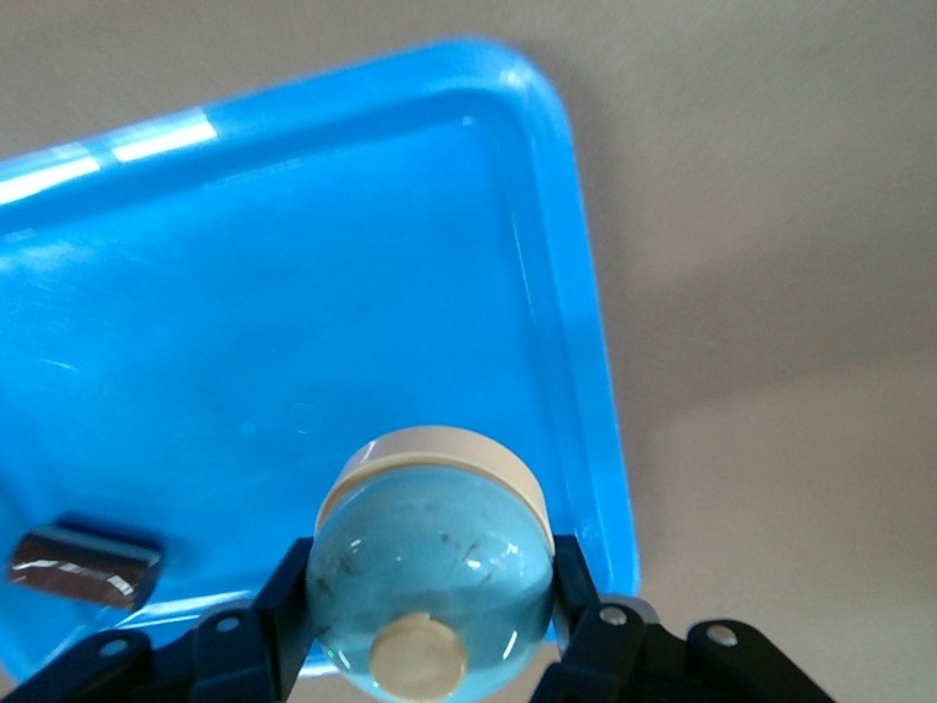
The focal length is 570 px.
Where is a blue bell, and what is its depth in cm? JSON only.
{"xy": [434, 570], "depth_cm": 11.3}
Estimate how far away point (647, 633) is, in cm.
11.4
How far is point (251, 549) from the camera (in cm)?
29.3
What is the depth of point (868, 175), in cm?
21.6
